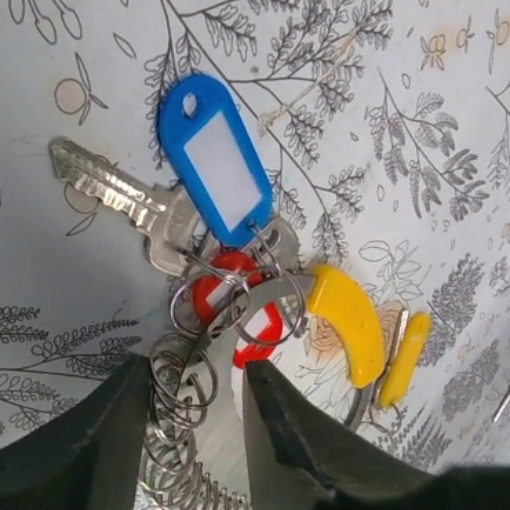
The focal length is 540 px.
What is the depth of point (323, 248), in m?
0.181
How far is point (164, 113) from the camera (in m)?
0.120
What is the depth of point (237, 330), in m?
0.159
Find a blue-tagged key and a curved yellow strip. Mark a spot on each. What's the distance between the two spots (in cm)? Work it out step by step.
Blue-tagged key: at (204, 137), depth ≈ 12.7 cm
Curved yellow strip: at (397, 382), depth ≈ 25.2 cm
Gap across the image ≈ 11.9 cm
Depth gap = 25.2 − 12.7 = 12.5 cm
Straight-line distance = √(gap across the image² + depth gap²) = √(11.9² + 12.5²) = 17.3 cm
